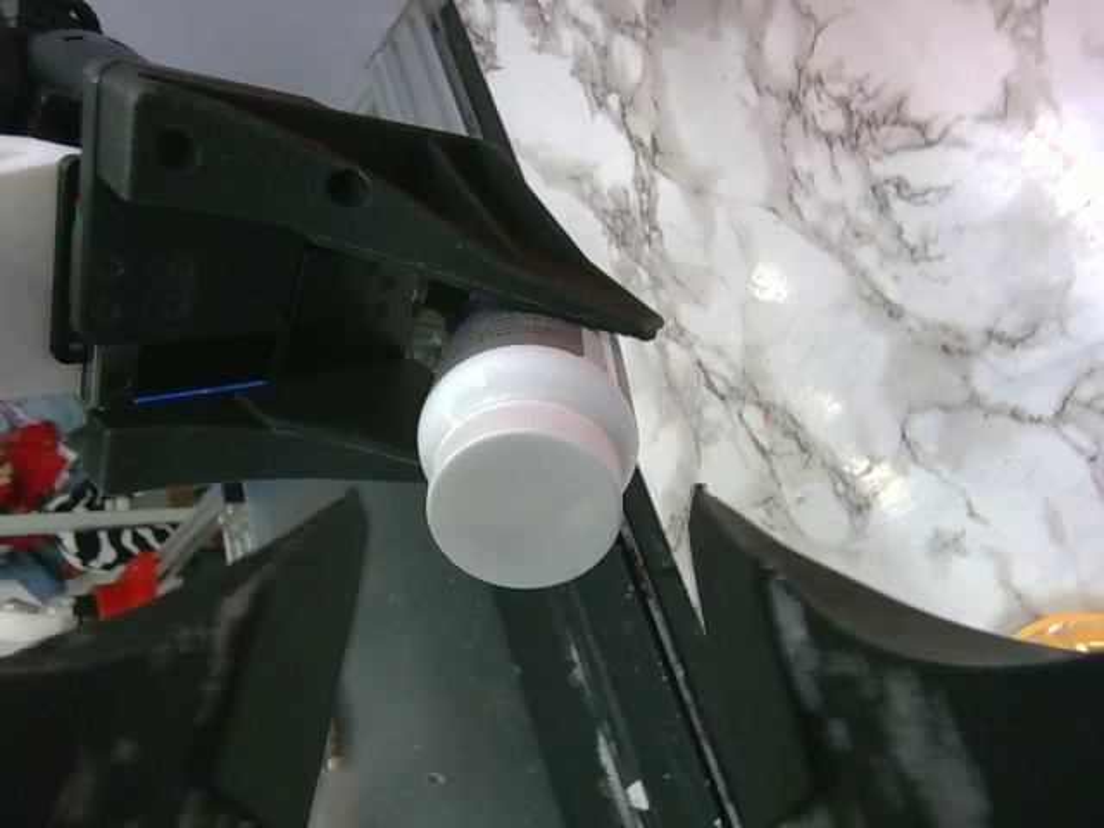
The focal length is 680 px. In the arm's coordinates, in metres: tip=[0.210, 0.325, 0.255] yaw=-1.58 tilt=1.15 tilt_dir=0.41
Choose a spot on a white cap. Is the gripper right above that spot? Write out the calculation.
White cap: at (523, 504)
Spot straight below the gripper: (529, 507)
Error right in the image ≈ 0.010 m
Error up in the image ≈ 0.000 m
Image right, in the arm's axes = (cos(yaw), sin(yaw)) = (cos(-1.58), sin(-1.58)) = (-0.009, -1.000)
Image up, in the arm's axes = (-sin(yaw), cos(yaw)) = (1.000, -0.009)
Move = error right × image right + error up × image up = 0.010 × (-0.009, -1.000) + 0.000 × (1.000, -0.009) = (0.000, -0.010) m
Goal = tip + move = (0.210, 0.325) + (0.000, -0.010) = (0.210, 0.315) m
Distance to move = √(0.000² + (-0.010)²) = 0.010 m
Lined up (within 0.02 m)? 0.010 < 0.02, so yes
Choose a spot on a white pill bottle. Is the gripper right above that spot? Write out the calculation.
White pill bottle: at (526, 426)
Spot straight below the gripper: (529, 507)
Error right in the image ≈ 0.016 m
Error up in the image ≈ 0.015 m
Image right, in the arm's axes = (cos(yaw), sin(yaw)) = (cos(-1.58), sin(-1.58)) = (-0.009, -1.000)
Image up, in the arm's axes = (-sin(yaw), cos(yaw)) = (1.000, -0.009)
Move = error right × image right + error up × image up = 0.016 × (-0.009, -1.000) + 0.015 × (1.000, -0.009) = (0.015, -0.016) m
Goal = tip + move = (0.210, 0.325) + (0.015, -0.016) = (0.225, 0.309) m
Distance to move = √(0.015² + (-0.016)²) = 0.022 m
Lined up (within 0.02 m)? 0.022 ≥ 0.02, so no
